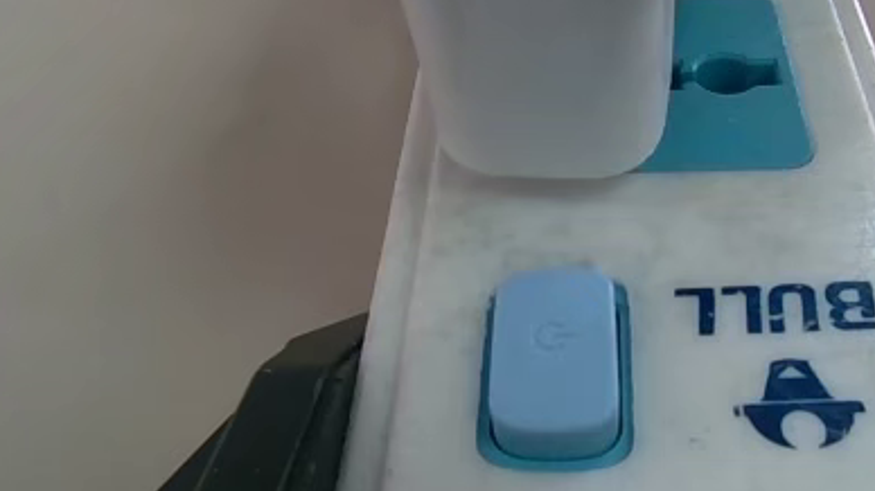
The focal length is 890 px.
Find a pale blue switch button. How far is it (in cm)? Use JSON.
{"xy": [553, 370], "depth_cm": 7.8}
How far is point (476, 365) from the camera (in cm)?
8.1
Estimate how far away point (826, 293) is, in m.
0.085
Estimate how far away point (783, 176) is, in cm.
9.6
